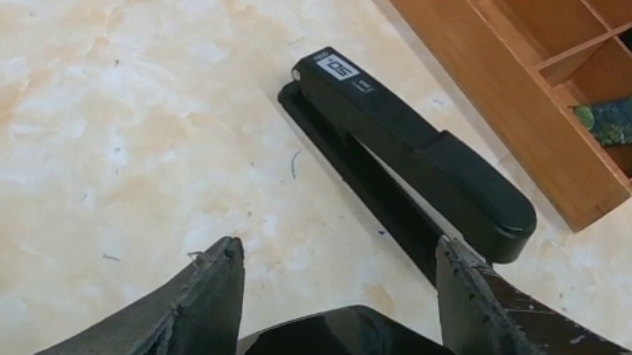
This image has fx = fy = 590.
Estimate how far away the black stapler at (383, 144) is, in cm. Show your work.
True size ~ 14.3 cm
Edges: (299, 60), (502, 263)
Apparent size = sqrt((502 - 299)**2 + (263 - 60)**2) = 287 px
Distance from the camera = focal length * true size / apparent size = 590 * 14.3 / 287 = 29.4 cm
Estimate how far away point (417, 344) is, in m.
0.11
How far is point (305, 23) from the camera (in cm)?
36.7
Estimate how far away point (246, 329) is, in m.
0.26
